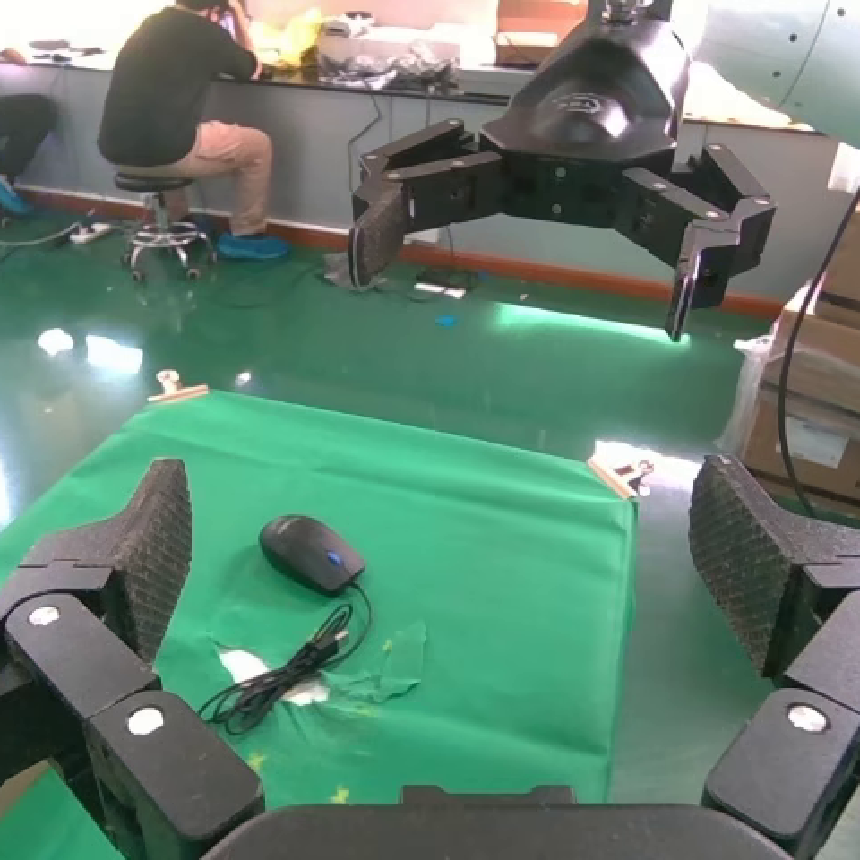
Input: Range to the black mouse @ (310, 554) in mm?
Output: Roughly 703 millimeters.
Input: Estimate the physical length of the black mouse @ (310, 554) from the picture. Answer in mm.
Output: Roughly 93 millimeters.
Input: I'm about to grab the black mouse @ (310, 554). How wide is it in mm?
Output: Roughly 55 millimeters.
